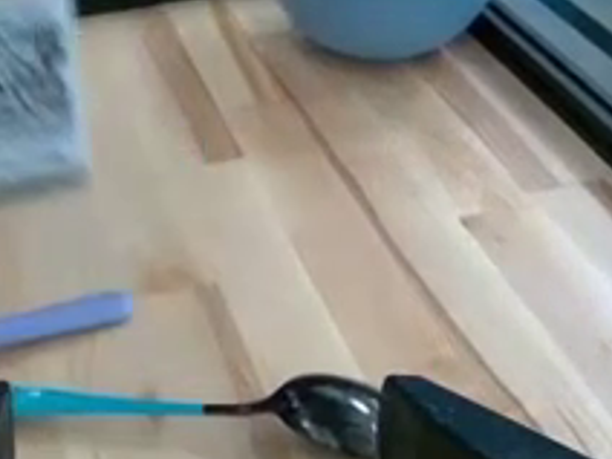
1. Depth estimate for pixel (295,116), please.
Options: 101 in | 48 in | 23 in
23 in
2. Depth estimate for pixel (272,446), please.
Options: 15 in | 30 in | 61 in | 8 in
15 in
3. Depth estimate for pixel (394,255), please.
Options: 36 in | 10 in | 5 in | 19 in
19 in
4. Depth estimate for pixel (12,298), please.
Options: 17 in | 33 in
17 in
5. Depth estimate for pixel (607,88), please.
Options: 12 in | 6 in | 24 in
24 in
6. Depth estimate for pixel (212,443), please.
Options: 15 in | 23 in
15 in
7. distance pixel (212,443) and pixel (347,376)
Options: 3 in | 6 in | 4 in
3 in
